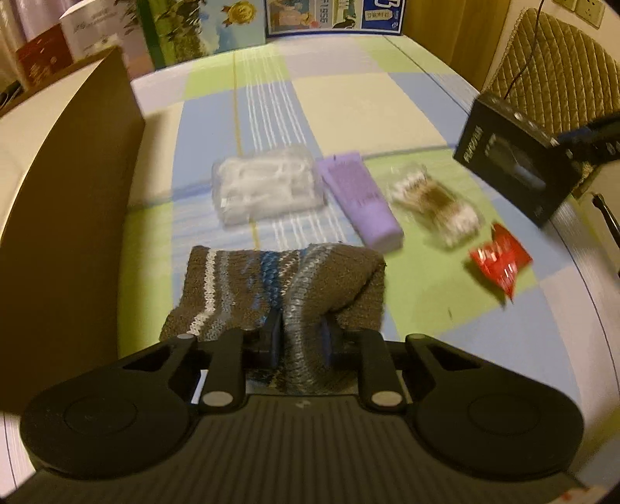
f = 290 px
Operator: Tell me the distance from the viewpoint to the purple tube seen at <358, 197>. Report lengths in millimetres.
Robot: 213
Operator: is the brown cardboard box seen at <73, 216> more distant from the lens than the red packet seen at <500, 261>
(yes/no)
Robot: no
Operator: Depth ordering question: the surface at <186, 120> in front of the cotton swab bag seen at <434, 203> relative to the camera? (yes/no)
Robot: no
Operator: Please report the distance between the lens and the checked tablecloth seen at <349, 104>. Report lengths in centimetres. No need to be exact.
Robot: 31
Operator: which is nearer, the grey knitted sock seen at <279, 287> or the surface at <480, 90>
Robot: grey knitted sock seen at <279, 287>
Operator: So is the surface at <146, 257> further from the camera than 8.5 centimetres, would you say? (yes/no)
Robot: yes
